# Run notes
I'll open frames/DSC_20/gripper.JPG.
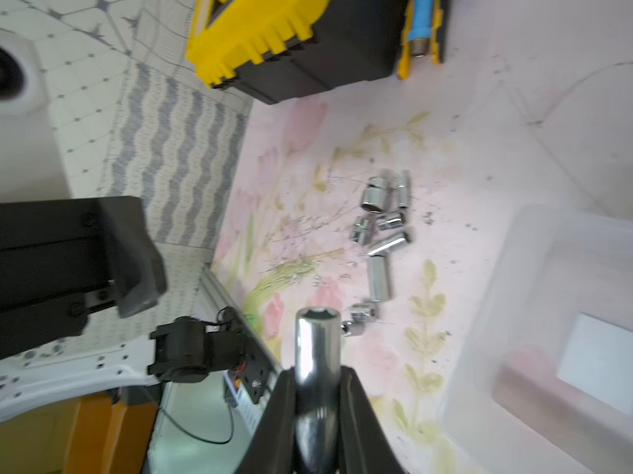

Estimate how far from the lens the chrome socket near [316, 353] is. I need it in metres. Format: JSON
{"estimate_m": 0.081}
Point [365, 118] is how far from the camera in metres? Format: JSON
{"estimate_m": 0.366}
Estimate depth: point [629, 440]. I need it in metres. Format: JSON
{"estimate_m": 0.165}
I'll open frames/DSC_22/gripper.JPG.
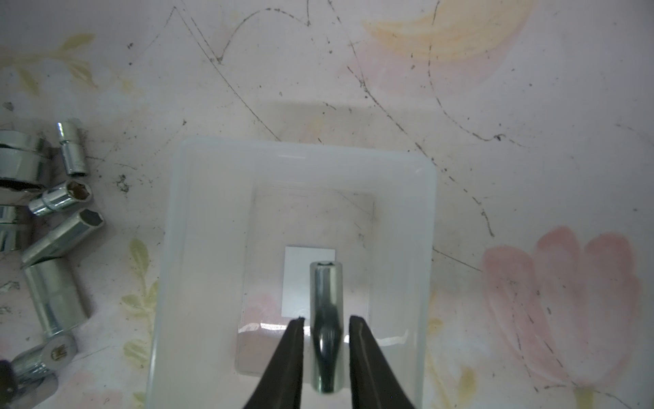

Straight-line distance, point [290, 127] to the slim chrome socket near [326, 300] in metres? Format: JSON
{"estimate_m": 0.122}
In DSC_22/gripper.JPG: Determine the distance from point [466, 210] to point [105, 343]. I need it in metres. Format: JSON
{"estimate_m": 0.276}
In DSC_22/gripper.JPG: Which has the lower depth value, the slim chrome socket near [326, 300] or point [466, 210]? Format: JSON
{"estimate": "slim chrome socket near [326, 300]"}
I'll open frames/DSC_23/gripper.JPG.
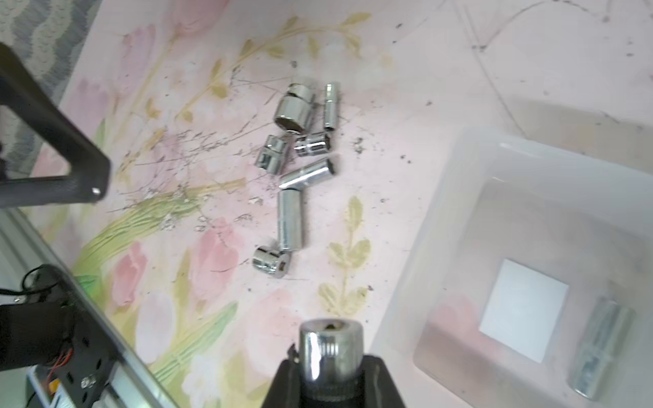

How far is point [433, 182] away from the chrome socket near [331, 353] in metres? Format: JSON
{"estimate_m": 0.189}
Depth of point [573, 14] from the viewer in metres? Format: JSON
{"estimate_m": 0.221}
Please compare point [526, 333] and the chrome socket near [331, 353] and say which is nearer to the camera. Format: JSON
{"estimate": "chrome socket near [331, 353]"}
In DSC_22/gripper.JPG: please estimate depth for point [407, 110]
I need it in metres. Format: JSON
{"estimate_m": 0.167}
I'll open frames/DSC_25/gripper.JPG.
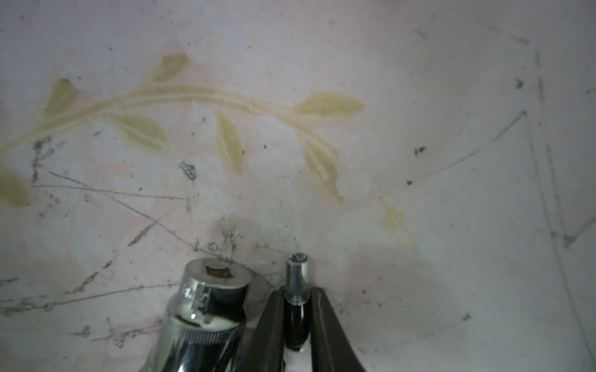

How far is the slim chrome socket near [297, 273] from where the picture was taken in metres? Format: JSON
{"estimate_m": 0.090}
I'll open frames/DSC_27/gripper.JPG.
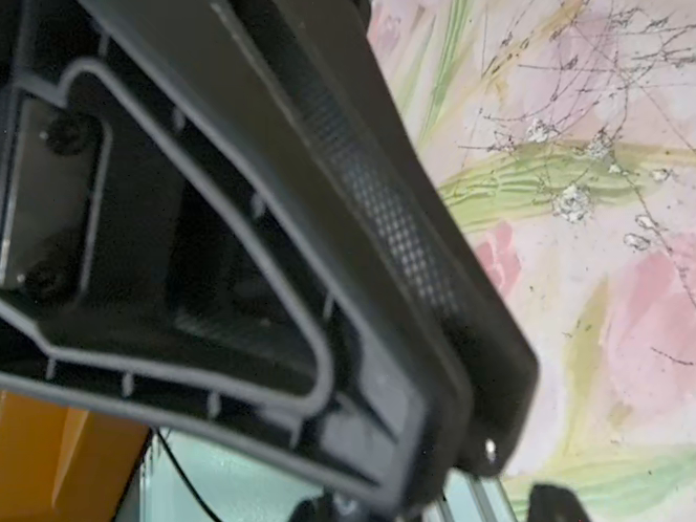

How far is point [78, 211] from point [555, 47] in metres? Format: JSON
{"estimate_m": 0.327}
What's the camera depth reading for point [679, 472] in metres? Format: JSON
{"estimate_m": 0.280}
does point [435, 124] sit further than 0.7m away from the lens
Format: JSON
{"estimate": false}
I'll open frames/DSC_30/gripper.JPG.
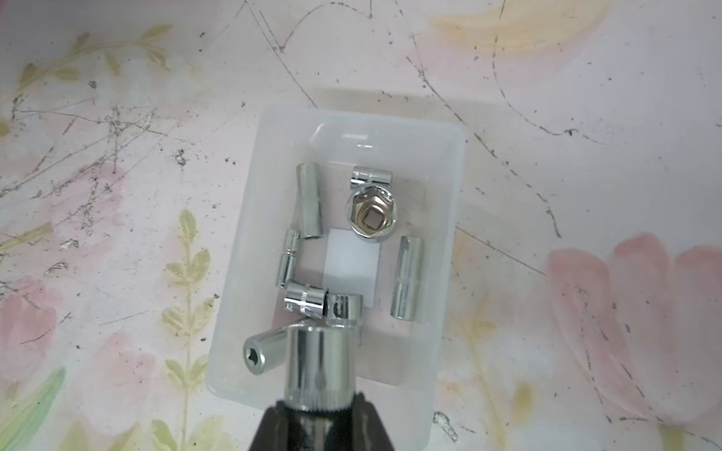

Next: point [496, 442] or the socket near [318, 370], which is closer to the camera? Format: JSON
{"estimate": "socket near [318, 370]"}
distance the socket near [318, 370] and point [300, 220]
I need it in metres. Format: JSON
{"estimate_m": 0.182}
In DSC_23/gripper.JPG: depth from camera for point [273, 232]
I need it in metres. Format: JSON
{"estimate_m": 0.310}
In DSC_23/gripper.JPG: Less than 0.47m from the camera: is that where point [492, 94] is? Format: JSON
{"estimate": true}
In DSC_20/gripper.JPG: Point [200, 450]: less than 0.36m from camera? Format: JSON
{"estimate": false}
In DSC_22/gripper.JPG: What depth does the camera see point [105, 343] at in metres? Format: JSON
{"estimate_m": 0.167}
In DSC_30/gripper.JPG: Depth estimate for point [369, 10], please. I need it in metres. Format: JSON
{"estimate_m": 0.289}
